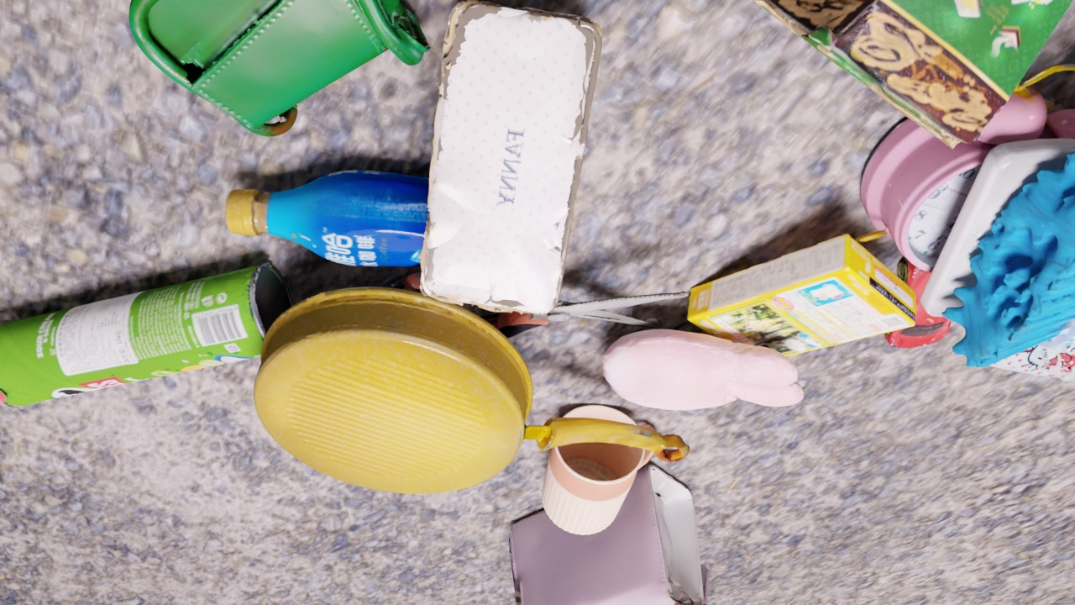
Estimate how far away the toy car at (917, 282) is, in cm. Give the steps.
Edges: (904, 258), (904, 348)
Real size ≈ 7.1 cm
Size in the image = 348 − 258 = 90 px
Focal length ≈ 770 px
Distance from the camera = focal length × real size ÷ size in the image = 770 × 7.1 ÷ 90 = 60.7 cm
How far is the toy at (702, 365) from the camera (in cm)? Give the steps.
Edges: (602, 369), (796, 369)
Real size ≈ 15.7 cm
Size in the image = 796 − 602 = 194 px
Distance from the camera = focal length × real size ÷ size in the image = 770 × 15.7 ÷ 194 = 62.3 cm
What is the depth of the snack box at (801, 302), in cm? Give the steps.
Edges: (691, 322), (896, 275)
Real size ≈ 15.7 cm
Size in the image = √((896 − 691)² + (322 − 275)²) = 210 px
Distance from the camera = focal length × real size ÷ size in the image = 770 × 15.7 ÷ 210 = 57.6 cm
